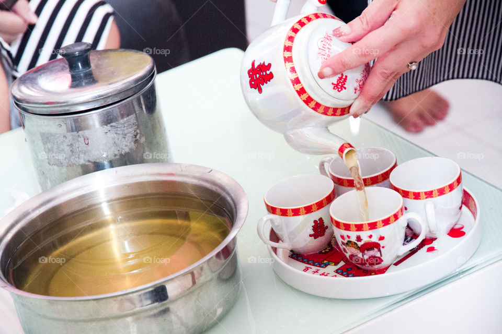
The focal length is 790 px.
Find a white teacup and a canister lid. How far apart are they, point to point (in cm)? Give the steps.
White teacup: pixel (374, 230), depth ≈ 64.5 cm
Canister lid: pixel (82, 80), depth ≈ 77.3 cm
Offset across the image ≈ 29.9 cm
Depth offset = 77.3 − 64.5 = 12.8 cm
Distance = √(offset across the image² + depth offset²) = √(29.9² + 12.8²) = 32.5 cm
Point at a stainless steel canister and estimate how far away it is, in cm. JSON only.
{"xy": [90, 112], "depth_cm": 75.0}
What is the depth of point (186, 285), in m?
0.596
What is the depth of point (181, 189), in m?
0.723
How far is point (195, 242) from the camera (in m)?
0.687
